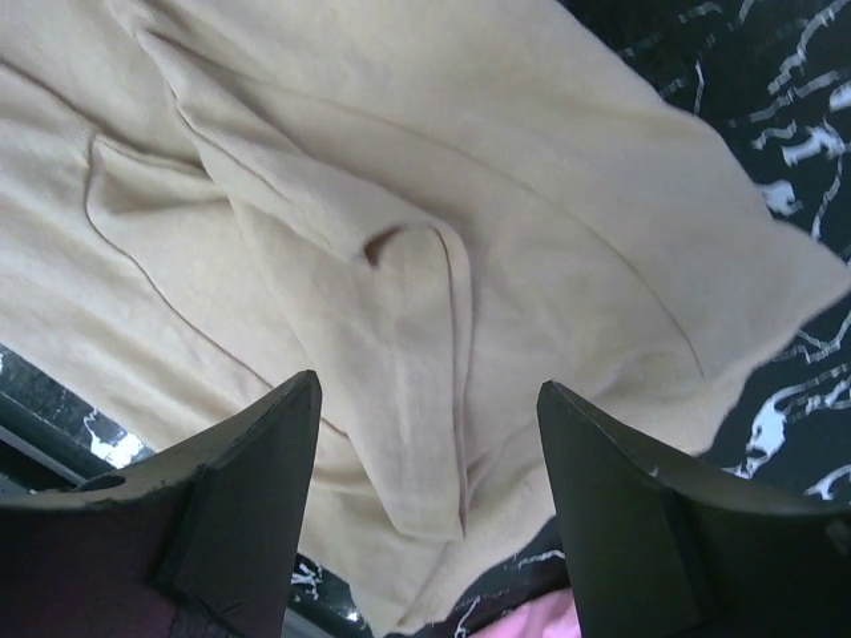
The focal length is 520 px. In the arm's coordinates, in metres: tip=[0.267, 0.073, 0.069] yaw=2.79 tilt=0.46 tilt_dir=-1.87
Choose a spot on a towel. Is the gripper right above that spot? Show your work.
Towel: pixel (432, 205)
Where the gripper would land: (428, 325)
Error right in the image ≈ 0.001 m
Error up in the image ≈ 0.044 m
Image right, in the arm's axes = (cos(yaw), sin(yaw)) = (cos(2.79), sin(2.79)) = (-0.939, 0.344)
Image up, in the arm's axes = (-sin(yaw), cos(yaw)) = (-0.344, -0.939)
Move = error right × image right + error up × image up = 0.001 × (-0.939, 0.344) + 0.044 × (-0.344, -0.939) = (-0.016, -0.041) m
Target = tip + move = (0.267, 0.073) + (-0.016, -0.041) = (0.251, 0.032) m
Length of the move = √((-0.016)² + (-0.041)²) = 0.044 m
Lined up (within 0.02 m)? 0.044 ≥ 0.02, so no
